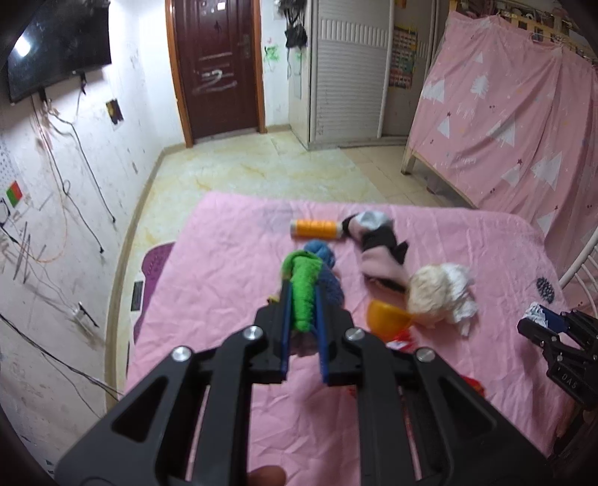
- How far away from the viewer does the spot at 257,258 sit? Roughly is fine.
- about 0.2 m
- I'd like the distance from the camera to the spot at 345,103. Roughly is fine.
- about 1.8 m
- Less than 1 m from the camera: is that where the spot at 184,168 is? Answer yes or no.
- no
